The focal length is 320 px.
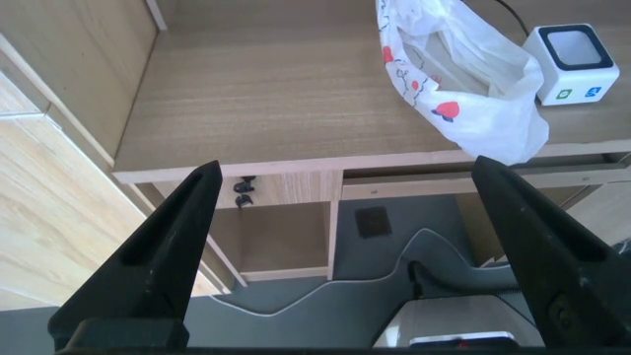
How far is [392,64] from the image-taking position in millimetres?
425

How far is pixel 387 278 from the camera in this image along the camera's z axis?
106.5cm

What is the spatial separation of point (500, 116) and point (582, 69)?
20.3 cm

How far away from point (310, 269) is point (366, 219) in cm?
30.3

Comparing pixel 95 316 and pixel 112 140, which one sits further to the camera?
pixel 112 140

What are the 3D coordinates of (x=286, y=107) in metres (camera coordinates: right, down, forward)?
(-0.046, -0.118, 0.500)

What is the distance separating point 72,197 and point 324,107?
0.401m

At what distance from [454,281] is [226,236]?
0.734 m

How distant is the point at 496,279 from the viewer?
1.065 metres

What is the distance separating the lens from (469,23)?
0.555m

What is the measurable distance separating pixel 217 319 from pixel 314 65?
2.686 feet

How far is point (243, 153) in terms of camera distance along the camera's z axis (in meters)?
0.453

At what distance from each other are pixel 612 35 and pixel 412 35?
1.244ft

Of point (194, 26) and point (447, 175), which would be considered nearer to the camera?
point (447, 175)

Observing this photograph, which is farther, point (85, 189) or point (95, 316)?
point (85, 189)

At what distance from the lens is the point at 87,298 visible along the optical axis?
0.236 feet

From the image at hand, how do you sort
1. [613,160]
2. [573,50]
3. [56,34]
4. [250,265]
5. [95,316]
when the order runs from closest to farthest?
[95,316]
[56,34]
[573,50]
[613,160]
[250,265]

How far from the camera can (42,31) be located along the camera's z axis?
34.2 centimetres

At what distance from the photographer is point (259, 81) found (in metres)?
0.534

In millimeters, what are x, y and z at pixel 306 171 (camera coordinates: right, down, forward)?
(-14, -20, 462)

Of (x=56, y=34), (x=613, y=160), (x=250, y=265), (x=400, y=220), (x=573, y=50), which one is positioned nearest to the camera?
(x=56, y=34)

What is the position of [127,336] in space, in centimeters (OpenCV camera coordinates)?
(-3.7, 3.0, 6.4)

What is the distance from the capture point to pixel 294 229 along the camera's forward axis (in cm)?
103.9
